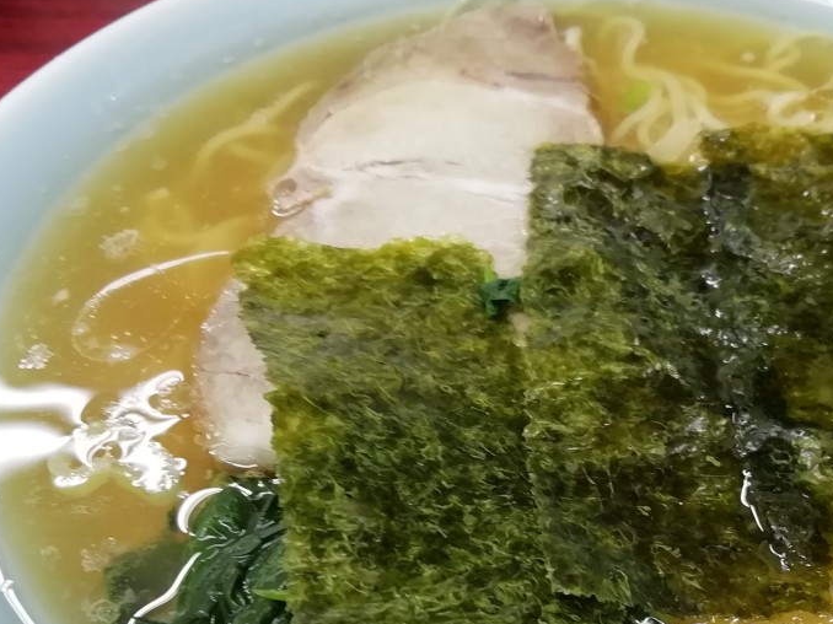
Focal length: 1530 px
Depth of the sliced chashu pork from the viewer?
Approximately 22.4 cm.
